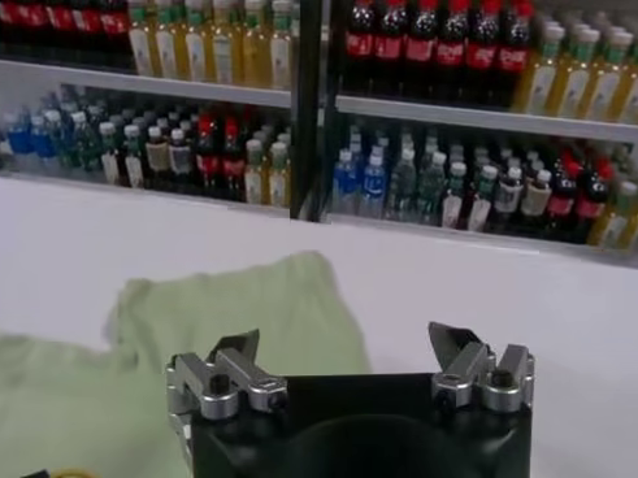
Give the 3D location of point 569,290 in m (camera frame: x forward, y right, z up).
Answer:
(0.365, 0.219, -0.045)

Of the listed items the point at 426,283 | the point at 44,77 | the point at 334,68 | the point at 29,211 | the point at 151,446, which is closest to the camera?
the point at 151,446

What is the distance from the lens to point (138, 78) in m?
1.13

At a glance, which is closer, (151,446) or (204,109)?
(151,446)

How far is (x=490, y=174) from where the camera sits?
1102mm

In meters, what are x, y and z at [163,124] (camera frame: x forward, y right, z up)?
(1.275, -0.454, 0.335)

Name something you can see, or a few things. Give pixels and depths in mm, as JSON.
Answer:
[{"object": "sleeve", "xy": [228, 318], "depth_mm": 322}]

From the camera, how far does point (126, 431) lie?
24.6 cm

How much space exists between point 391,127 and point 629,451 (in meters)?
1.15

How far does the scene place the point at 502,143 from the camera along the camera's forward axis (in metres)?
1.24

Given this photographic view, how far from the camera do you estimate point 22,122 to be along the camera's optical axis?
1.31 meters

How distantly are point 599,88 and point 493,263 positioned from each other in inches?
32.91

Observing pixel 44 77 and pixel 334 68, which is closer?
pixel 334 68

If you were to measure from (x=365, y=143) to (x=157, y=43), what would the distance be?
606mm

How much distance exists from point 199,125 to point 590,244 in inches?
44.00

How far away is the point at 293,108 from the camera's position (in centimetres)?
103.0

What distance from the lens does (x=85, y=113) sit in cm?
129.7

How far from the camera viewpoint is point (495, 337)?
0.32 m
